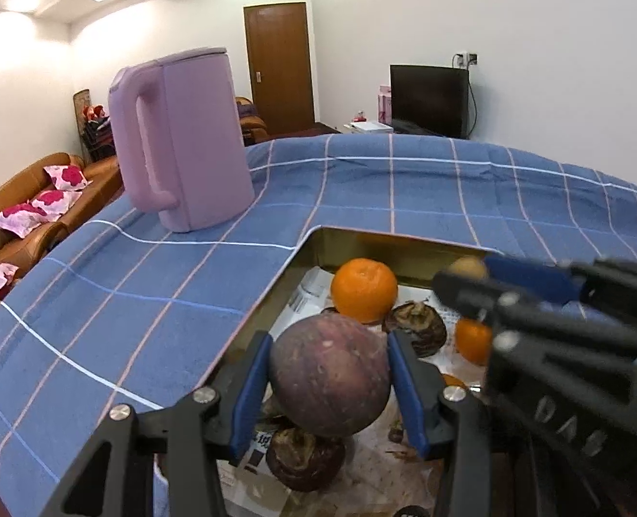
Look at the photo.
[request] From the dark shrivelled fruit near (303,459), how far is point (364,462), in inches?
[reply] roughly 1.4 in
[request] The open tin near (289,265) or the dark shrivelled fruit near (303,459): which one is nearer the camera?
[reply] the dark shrivelled fruit
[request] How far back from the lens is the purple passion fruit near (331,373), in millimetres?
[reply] roughly 89 mm
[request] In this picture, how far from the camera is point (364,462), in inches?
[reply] roughly 4.8 in
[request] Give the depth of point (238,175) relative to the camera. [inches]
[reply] roughly 13.9 in
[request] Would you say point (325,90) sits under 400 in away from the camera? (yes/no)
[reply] yes
